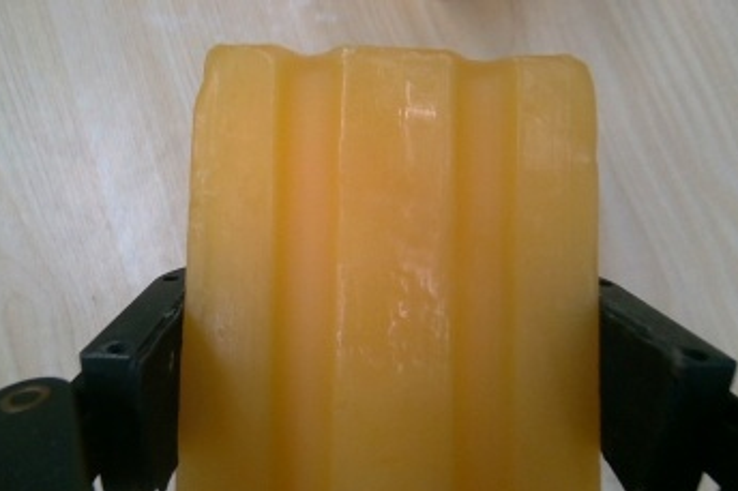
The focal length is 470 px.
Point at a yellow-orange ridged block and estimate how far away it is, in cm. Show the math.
Position in the image: (391, 359)
Edge pixels: (187, 280), (597, 280)
Span in pixels = 597 - 187 = 410 px
Actual span: about 6.6 cm
Depth = focal length * actual span / span in pixels = 470 * 6.6 / 410 = 7.6 cm
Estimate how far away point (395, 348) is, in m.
0.071
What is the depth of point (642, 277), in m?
0.148
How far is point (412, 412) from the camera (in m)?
0.071
